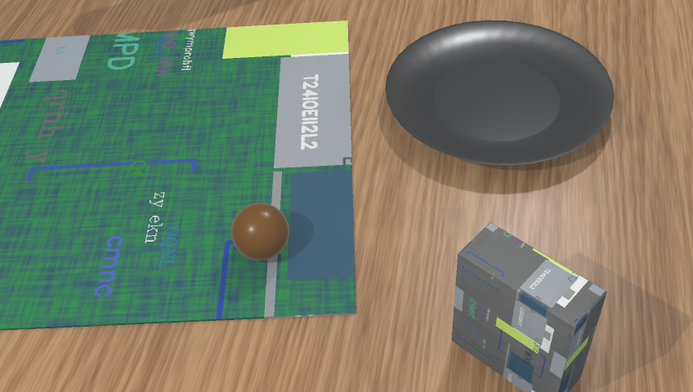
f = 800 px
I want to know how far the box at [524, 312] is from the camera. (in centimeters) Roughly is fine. Around 39 cm.
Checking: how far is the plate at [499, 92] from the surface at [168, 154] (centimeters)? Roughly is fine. Around 25 cm.
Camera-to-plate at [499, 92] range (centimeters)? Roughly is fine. Around 61 cm.
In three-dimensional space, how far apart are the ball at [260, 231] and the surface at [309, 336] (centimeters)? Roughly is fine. Around 7 cm.
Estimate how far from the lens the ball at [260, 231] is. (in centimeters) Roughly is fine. Around 49 cm.
